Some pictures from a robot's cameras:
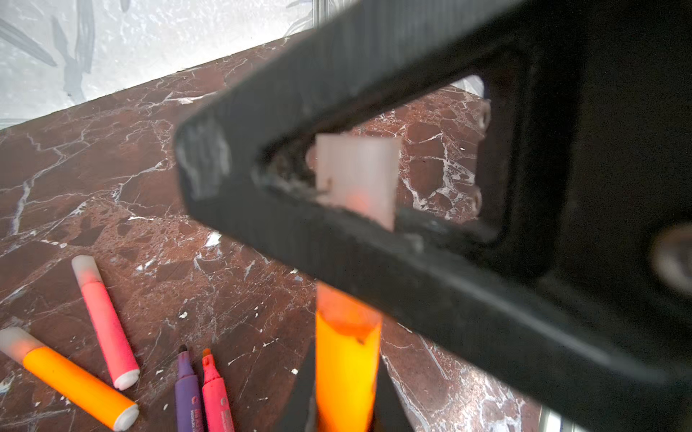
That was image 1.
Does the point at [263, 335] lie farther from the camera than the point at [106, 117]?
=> No.
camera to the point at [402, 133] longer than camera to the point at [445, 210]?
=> Yes.
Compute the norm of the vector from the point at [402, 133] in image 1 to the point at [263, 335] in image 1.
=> 35.3 centimetres.
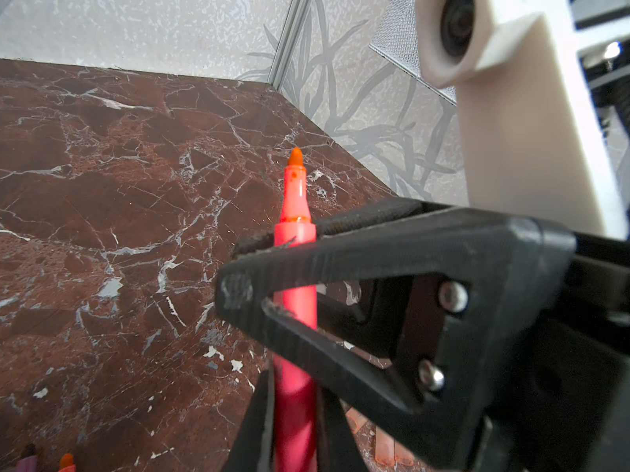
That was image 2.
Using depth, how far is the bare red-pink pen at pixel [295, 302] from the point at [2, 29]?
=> 56.4 centimetres.
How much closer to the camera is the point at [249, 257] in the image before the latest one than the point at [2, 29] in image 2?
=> 7.0 centimetres.
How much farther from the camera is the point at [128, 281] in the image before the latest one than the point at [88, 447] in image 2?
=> 8.3 centimetres.
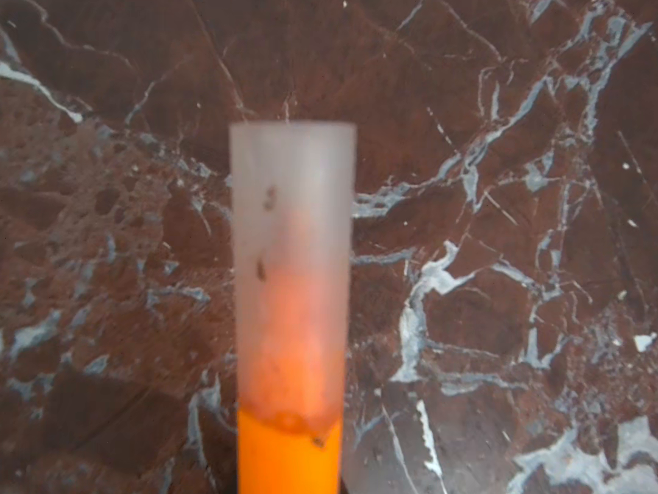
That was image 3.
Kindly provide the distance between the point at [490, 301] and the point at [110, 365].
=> 11.0 centimetres.
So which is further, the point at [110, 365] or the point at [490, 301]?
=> The point at [490, 301].
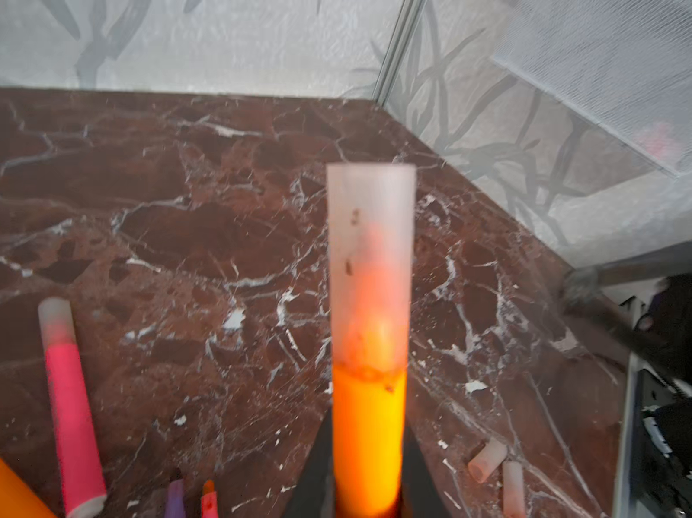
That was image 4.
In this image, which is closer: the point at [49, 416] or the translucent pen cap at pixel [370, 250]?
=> The translucent pen cap at pixel [370, 250].
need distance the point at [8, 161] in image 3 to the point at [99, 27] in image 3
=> 4.4 centimetres.
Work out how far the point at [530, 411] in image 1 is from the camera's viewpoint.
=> 20.1 centimetres.
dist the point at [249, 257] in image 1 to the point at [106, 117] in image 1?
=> 35.1 centimetres.
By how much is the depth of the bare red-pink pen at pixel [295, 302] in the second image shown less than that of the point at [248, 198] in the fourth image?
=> 27.8 centimetres.
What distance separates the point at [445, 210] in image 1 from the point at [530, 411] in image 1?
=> 20.2 centimetres.
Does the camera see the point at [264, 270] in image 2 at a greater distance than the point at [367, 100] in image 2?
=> No.
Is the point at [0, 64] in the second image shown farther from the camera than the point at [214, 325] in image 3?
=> Yes.
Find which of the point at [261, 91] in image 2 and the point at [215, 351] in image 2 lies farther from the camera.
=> The point at [261, 91] in image 2.
